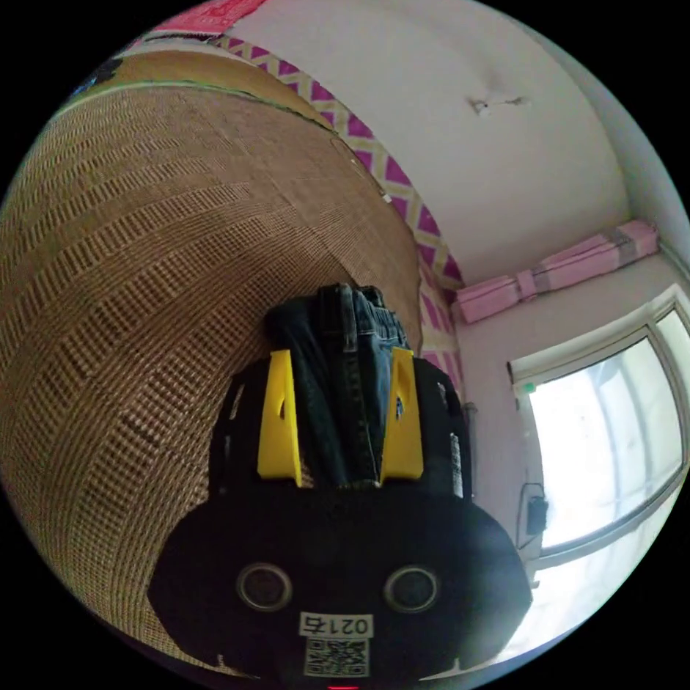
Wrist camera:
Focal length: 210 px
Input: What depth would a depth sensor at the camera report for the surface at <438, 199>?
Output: 50.7 inches
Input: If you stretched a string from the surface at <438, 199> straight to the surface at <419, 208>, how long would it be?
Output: 6.5 inches
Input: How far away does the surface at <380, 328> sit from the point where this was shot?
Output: 14.0 inches
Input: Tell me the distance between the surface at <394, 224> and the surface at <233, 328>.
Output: 46.3 inches
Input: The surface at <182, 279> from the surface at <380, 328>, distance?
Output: 11.7 inches
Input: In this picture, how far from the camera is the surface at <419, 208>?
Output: 54.2 inches
